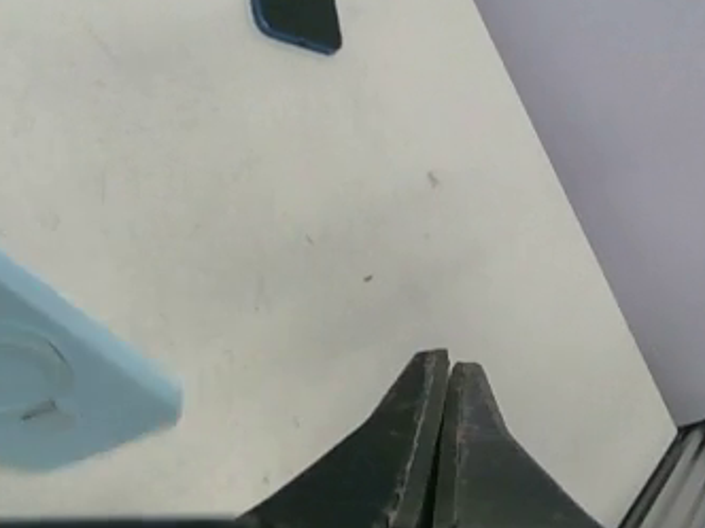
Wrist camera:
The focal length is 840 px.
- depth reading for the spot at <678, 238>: 29.8 inches
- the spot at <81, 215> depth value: 16.8 inches
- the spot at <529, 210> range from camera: 28.2 inches
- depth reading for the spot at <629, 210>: 30.6 inches
